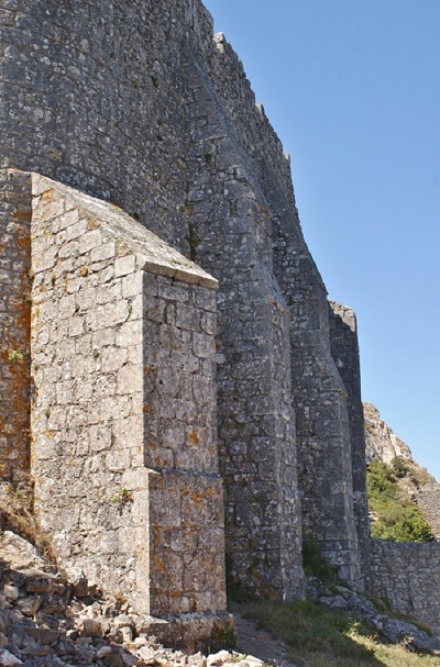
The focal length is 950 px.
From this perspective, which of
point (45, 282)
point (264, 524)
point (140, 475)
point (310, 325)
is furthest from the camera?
point (310, 325)

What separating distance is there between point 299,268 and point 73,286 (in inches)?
316

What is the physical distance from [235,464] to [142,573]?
177 inches

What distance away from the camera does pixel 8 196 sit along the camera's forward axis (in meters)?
10.5

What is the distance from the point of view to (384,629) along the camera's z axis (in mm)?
13062

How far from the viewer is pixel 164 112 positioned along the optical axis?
14008mm

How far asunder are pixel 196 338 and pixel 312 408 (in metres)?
7.17

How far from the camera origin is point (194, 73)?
14828 mm

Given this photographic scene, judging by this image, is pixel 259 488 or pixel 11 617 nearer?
pixel 11 617

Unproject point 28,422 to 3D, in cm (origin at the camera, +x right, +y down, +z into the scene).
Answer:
(-201, 93, 994)

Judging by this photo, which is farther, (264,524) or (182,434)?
(264,524)

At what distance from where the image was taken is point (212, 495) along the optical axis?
8.98 meters

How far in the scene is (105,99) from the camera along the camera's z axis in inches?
478

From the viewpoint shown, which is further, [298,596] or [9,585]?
[298,596]

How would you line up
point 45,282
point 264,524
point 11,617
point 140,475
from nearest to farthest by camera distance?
1. point 11,617
2. point 140,475
3. point 45,282
4. point 264,524

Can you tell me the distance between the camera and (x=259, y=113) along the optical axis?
1884cm

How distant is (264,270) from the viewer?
44.1 feet

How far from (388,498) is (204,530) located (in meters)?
26.5

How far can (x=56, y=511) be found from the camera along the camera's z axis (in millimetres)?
9297

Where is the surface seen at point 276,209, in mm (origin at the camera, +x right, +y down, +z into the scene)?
(1071, -2350, 17953)

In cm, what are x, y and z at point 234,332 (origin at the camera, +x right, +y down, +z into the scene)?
(20, -2, 1306)

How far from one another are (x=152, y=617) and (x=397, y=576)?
529 inches

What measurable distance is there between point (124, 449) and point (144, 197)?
16.7ft
